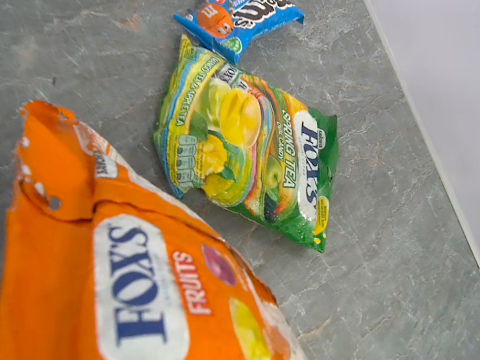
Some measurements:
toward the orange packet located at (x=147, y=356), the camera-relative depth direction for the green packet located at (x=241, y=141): closer
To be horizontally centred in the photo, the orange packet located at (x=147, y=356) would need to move right.
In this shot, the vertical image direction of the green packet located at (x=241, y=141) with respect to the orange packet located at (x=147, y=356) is up.
